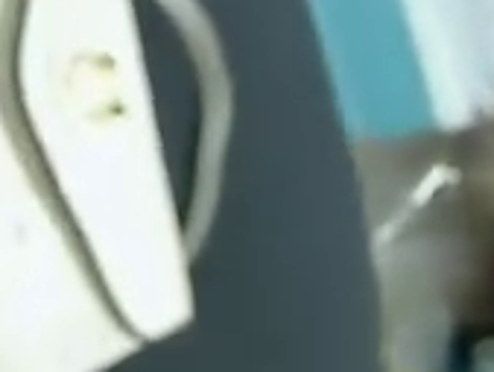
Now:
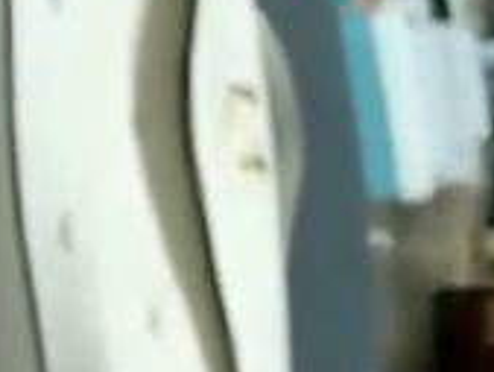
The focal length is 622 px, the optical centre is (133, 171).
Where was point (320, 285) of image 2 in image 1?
[289, 216]
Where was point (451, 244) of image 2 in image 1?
out of view
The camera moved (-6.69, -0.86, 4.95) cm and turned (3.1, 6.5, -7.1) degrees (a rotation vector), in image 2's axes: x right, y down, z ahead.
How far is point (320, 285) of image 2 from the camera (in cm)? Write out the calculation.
Match in image 1: (289, 216)
Lens distortion: too large to triangulate
Depth by eye ≈ 39.2 cm
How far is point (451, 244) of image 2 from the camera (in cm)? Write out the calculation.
Match in image 1: out of view, so can't triangulate
Depth by eye ≈ 420.8 cm
